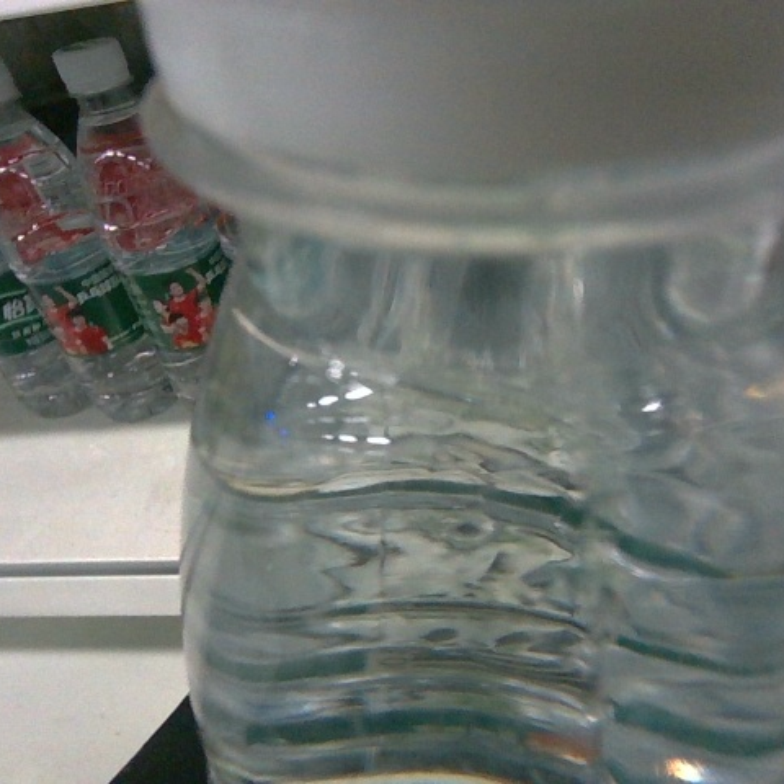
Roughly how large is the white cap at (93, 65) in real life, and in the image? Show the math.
Physical span ≈ 3.1 cm
Edges: (61, 77), (123, 56)
Span in pixels = √((123 - 61)² + (77 - 56)²) = 65 px
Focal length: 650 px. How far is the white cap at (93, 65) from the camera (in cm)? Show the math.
Depth = focal length · physical span / span in pixels = 650 · 3.1 / 65 = 31.0 cm
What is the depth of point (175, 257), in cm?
36.0
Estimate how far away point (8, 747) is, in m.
0.561
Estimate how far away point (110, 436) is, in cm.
45.0
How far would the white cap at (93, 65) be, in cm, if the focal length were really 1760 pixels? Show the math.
Depth = focal length · physical span / span in pixels = 1760 · 3.1 / 65 = 83.9 cm
